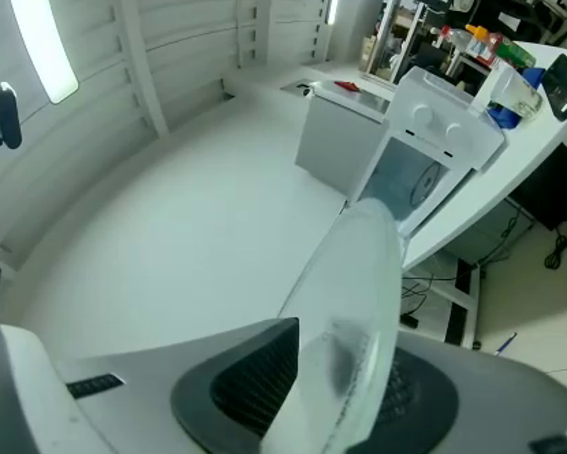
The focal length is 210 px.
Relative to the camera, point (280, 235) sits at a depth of 128.1 centimeters.
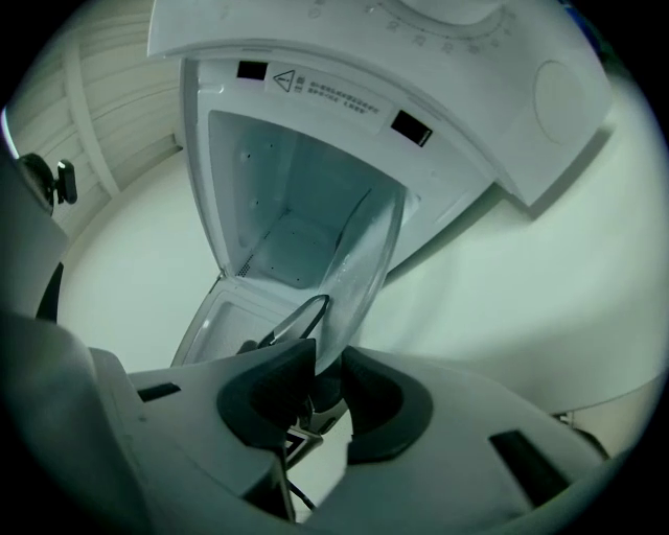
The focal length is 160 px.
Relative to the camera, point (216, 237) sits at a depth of 19.3 centimeters.
